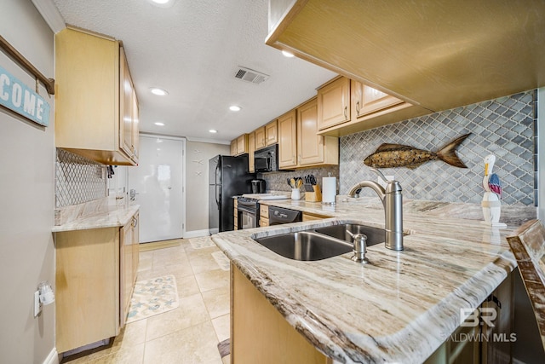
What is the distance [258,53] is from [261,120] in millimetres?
1635

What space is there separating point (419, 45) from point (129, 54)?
198cm

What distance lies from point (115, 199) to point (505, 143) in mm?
4128

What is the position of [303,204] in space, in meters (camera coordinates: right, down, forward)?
(0.37, 0.26, 2.39)

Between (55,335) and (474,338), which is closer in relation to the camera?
(474,338)

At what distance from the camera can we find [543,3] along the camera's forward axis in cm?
62

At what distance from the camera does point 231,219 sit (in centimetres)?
379

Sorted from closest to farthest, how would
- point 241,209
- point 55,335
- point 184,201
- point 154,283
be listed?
1. point 55,335
2. point 154,283
3. point 241,209
4. point 184,201

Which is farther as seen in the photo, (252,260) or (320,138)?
(320,138)

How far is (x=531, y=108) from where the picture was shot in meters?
1.16

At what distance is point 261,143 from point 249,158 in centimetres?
55

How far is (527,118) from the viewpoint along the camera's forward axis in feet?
3.85

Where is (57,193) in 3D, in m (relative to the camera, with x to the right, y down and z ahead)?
(-1.50, 0.08, 1.40)

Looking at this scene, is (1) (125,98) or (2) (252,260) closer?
(2) (252,260)

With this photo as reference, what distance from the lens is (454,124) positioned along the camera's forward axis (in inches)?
58.0

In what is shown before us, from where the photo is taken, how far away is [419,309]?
378 millimetres

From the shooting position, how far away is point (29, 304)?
104cm

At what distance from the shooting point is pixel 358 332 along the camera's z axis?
322 mm

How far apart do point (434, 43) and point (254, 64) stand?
4.30ft

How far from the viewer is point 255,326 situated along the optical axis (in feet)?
2.29

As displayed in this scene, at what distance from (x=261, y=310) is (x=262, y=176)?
11.8ft

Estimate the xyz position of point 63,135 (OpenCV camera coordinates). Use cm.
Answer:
(-141, -32, 136)

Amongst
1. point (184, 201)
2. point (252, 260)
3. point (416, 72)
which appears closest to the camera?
point (252, 260)
